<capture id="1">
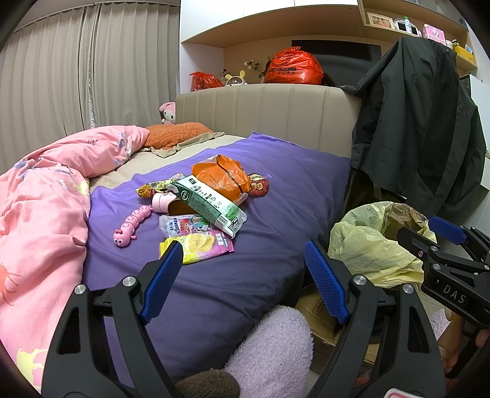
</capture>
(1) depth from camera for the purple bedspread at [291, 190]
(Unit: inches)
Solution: About 19.7 in.
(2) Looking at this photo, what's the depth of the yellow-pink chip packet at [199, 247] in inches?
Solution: About 12.1 in.
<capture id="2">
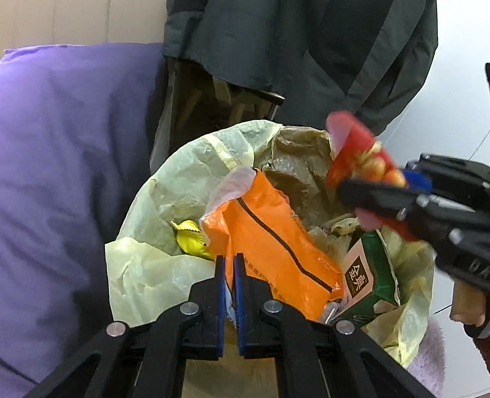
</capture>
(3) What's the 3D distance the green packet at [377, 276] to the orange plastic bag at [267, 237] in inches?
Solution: About 3.5 in.
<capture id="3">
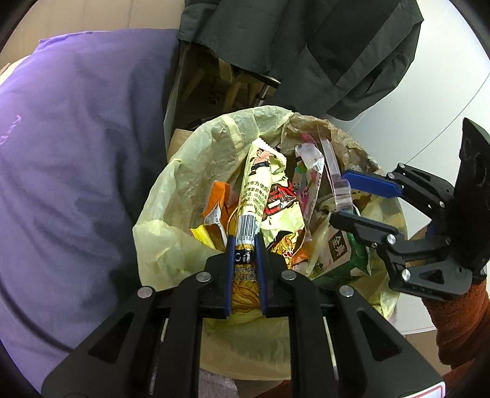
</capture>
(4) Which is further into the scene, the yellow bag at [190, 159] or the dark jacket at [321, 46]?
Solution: The dark jacket.
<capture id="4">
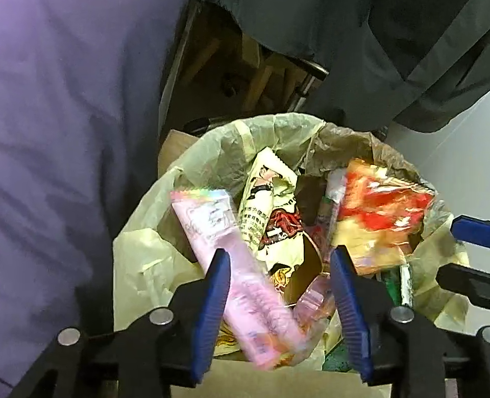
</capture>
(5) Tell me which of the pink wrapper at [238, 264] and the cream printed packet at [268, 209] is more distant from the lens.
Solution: The cream printed packet.
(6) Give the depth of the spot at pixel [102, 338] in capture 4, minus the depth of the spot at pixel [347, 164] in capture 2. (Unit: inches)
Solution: -1.6 in.
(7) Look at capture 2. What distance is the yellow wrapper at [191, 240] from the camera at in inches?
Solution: About 5.6 in.
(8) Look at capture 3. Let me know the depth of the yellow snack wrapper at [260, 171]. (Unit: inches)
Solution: About 5.4 in.
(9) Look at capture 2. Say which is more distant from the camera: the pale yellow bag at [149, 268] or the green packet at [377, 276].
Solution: The green packet.
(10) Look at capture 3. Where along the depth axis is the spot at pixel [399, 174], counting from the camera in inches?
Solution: About 5.1 in.
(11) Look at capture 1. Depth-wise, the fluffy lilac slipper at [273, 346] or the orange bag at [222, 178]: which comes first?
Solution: The fluffy lilac slipper.
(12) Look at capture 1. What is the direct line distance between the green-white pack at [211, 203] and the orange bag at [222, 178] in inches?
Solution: About 3.6 in.
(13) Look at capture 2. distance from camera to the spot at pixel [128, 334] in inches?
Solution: About 2.3 in.
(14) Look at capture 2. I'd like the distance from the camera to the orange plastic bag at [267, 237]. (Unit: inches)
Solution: About 5.7 in.
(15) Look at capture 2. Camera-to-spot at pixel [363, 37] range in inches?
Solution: About 12.1 in.
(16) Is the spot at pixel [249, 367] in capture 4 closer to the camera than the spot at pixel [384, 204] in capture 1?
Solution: Yes.
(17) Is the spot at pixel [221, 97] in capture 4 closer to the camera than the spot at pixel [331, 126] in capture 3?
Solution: No.
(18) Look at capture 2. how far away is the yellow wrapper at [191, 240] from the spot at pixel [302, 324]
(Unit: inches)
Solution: About 3.7 in.
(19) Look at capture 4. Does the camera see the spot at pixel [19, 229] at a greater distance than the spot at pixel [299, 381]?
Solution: Yes.
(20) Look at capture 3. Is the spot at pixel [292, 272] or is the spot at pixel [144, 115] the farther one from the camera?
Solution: The spot at pixel [144, 115].
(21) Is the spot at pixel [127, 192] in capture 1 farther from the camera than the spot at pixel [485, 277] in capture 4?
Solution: Yes.
